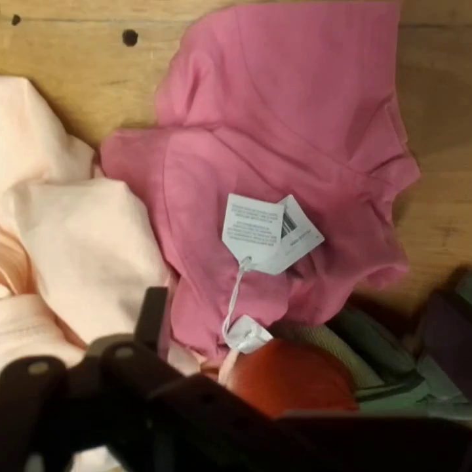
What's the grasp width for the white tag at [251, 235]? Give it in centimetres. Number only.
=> 3.2
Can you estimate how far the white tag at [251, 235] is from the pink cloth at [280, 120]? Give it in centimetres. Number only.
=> 6.7
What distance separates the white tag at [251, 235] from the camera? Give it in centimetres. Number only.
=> 25.5
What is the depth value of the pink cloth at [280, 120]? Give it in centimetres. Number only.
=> 26.7
